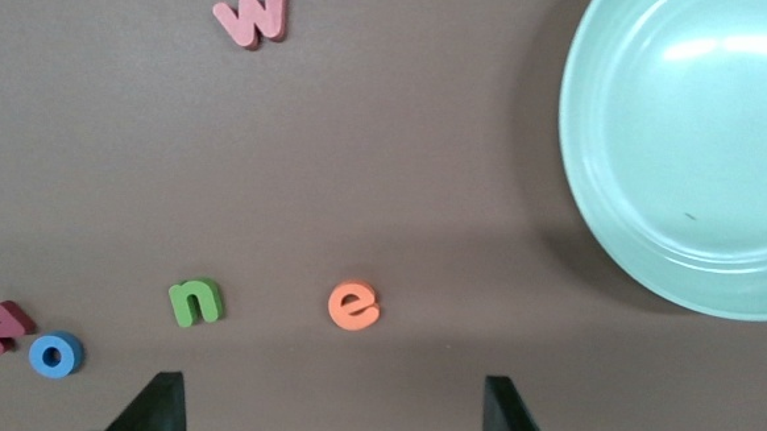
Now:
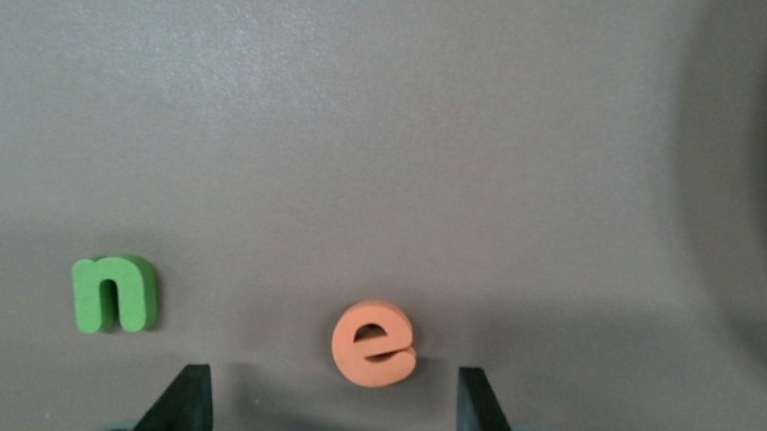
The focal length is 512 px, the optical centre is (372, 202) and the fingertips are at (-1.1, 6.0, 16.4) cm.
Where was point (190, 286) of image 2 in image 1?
[239, 289]
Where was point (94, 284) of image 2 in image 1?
[183, 298]
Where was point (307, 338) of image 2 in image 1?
[314, 307]
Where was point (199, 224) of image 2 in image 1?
[238, 252]
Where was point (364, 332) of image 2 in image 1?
[346, 299]
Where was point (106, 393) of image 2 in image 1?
[202, 360]
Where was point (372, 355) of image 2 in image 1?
[353, 312]
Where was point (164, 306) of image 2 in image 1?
[226, 303]
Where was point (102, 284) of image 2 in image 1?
[188, 297]
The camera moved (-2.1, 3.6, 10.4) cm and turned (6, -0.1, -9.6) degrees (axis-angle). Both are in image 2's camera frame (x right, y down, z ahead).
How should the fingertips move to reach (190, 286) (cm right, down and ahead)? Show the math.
Same point in image 1: (239, 289)
Lens distortion: small
With the camera's turn undone = (239, 289) rotated by (-6, 0.1, 9.6) degrees = (220, 321)
Disparity in y = 321 - 286 = 35 px
Pixels from centre = 321 - 202 = 119 px
Depth = (focal length · move down - pixels from centre · move ahead) / disparity = (512 · 3.6 - 119 · 10.4) / 35 = (1843.2 - 1237.6) / 35 = 605.6 / 35 = 17.3 cm
Right of the camera = (x - centre x) · depth / focal length = (190 - 372) · 17.3 / 512 = -6.1 cm
Down from the camera = (y - centre y) · depth / focal length = (286 - 202) · 17.3 / 512 = 2.8 cm
Offset = (right, down, depth) - fingertips = (-6.1, 2.8, 17.3) - (-1.1, 6.0, 16.4) = (-5.0, -3.2, 0.9) cm
Would the fingertips close on that exact spot? no
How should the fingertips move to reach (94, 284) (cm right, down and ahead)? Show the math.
Same point in image 1: (183, 298)
Lens distortion: small
With the camera's turn undone = (183, 298) rotated by (-6, 0.1, 9.6) degrees = (162, 321)
Disparity in x = 162 - 94 = 68 px
Pixels from centre = 162 - 372 = -210 px
Depth = (focal length · move right - pixels from centre · move ahead) / disparity = (512 · (-2.1) - (-210) · 10.4) / 68 = (-1075.2 - (-2184)) / 68 = 1108.8 / 68 = 16.3 cm
Right of the camera = (x - centre x) · depth / focal length = (94 - 372) · 16.3 / 512 = -8.9 cm
Down from the camera = (y - centre y) · depth / focal length = (284 - 202) · 16.3 / 512 = 2.6 cm
Offset = (right, down, depth) - fingertips = (-8.9, 2.6, 16.3) - (-1.1, 6.0, 16.4) = (-7.8, -3.4, -0.1) cm
Would the fingertips close on that exact spot? no
